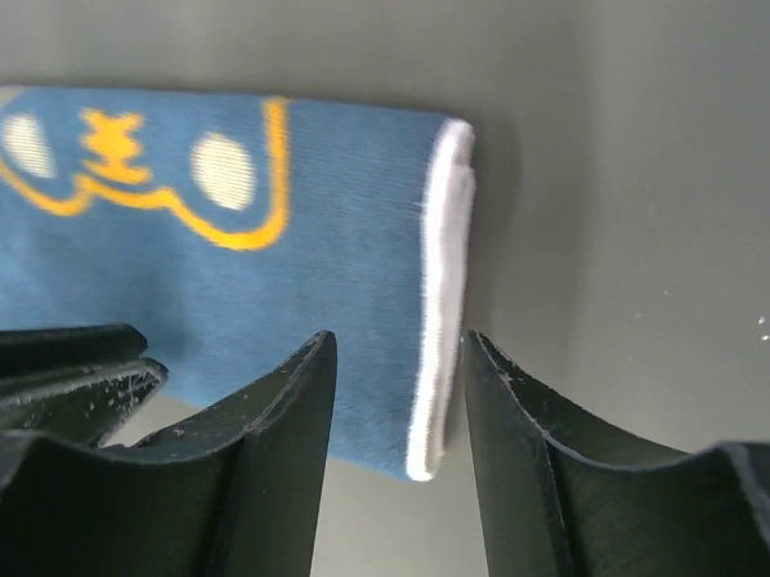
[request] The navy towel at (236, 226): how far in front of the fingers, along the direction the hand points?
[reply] 2.0 in along the approach axis.
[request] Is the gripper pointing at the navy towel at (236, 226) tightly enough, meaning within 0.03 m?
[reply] No
